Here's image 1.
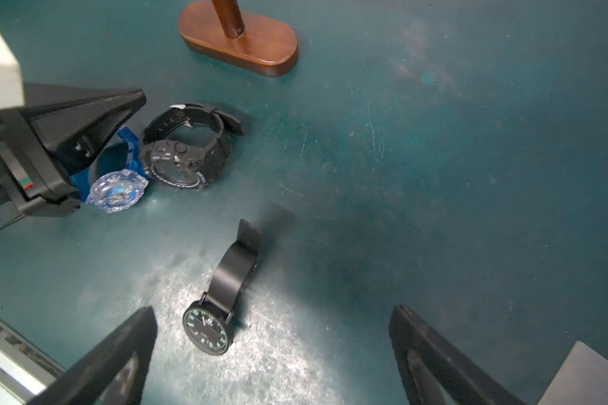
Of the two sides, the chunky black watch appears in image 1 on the left.
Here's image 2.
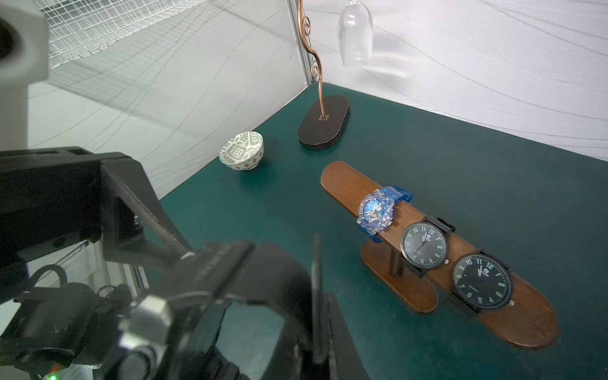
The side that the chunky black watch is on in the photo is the right.
